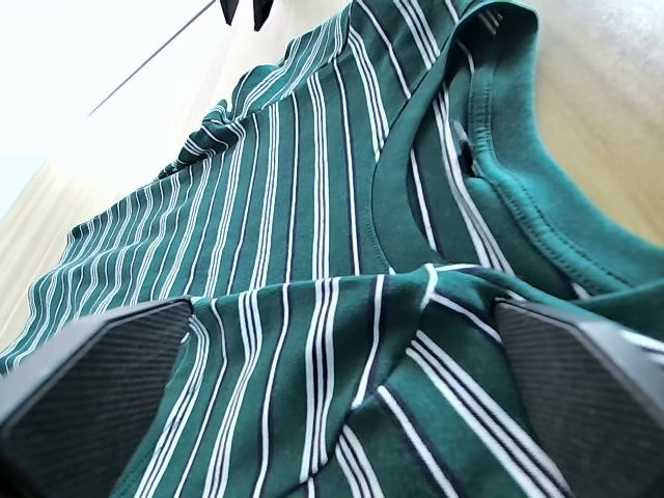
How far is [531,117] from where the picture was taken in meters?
0.119

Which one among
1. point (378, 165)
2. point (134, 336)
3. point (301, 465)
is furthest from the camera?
point (378, 165)

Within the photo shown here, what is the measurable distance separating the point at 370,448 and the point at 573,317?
0.060 meters

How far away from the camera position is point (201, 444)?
4.62 inches

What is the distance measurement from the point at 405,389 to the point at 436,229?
0.204 ft

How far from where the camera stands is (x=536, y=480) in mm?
68

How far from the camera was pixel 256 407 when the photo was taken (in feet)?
0.358

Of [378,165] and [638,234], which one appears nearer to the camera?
[638,234]

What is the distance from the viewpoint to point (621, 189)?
0.095 meters

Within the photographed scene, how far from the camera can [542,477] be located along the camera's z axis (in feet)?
0.221

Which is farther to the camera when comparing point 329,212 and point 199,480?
point 329,212

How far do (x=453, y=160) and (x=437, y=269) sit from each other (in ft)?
0.186

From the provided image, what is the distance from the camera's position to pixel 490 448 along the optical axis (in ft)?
0.243

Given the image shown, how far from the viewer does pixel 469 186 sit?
0.118m

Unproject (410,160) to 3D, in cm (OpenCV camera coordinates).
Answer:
(3.3, -4.9, 14.1)

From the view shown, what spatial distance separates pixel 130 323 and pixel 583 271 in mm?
114

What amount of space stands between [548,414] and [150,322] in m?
0.092

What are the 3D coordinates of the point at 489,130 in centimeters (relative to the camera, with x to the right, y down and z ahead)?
(6.1, -5.6, 12.7)

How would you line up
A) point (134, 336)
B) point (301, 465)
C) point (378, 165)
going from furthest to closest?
point (378, 165), point (301, 465), point (134, 336)

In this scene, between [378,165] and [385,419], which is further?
[378,165]

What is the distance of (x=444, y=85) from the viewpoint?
145mm

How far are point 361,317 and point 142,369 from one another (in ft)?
0.193

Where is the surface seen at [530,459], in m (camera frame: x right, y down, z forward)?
(0.043, 0.042, 0.069)
